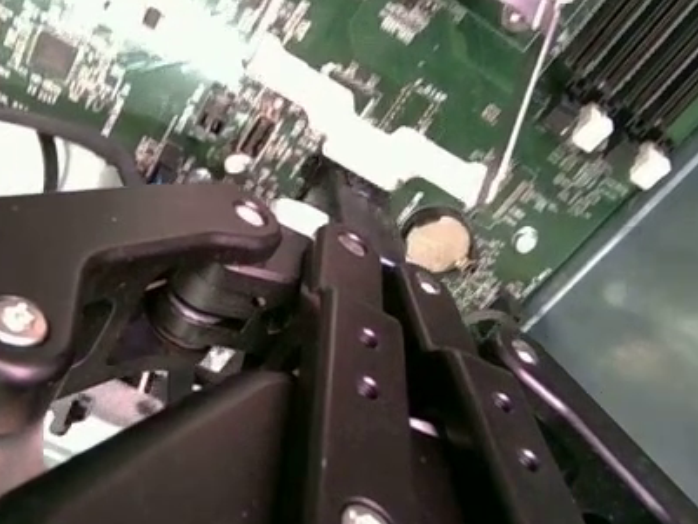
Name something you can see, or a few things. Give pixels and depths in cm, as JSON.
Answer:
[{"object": "thin metal lever", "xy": [526, 101], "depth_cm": 19.2}, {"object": "coin cell battery", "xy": [437, 239], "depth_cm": 21.3}]

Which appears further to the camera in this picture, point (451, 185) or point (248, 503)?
point (451, 185)

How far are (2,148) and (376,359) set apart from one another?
0.561ft

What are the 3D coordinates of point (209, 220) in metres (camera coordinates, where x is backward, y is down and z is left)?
(-0.109, -0.007, 0.022)

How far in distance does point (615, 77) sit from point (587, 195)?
0.127ft

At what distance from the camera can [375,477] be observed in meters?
0.073

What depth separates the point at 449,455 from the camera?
9.5 centimetres

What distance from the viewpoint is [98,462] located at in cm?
6.6

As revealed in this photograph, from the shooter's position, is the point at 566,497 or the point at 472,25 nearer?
the point at 566,497

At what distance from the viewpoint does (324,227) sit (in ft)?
0.416

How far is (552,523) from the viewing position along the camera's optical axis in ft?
0.265

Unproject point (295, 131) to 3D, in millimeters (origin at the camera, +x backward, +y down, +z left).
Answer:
(-198, -38, 16)

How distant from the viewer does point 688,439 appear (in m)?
0.167

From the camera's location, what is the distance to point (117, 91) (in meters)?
0.190

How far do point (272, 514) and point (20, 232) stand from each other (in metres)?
0.046

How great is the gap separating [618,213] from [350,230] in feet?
0.386

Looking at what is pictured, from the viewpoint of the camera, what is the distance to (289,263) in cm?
12.3

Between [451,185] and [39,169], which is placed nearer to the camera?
[451,185]
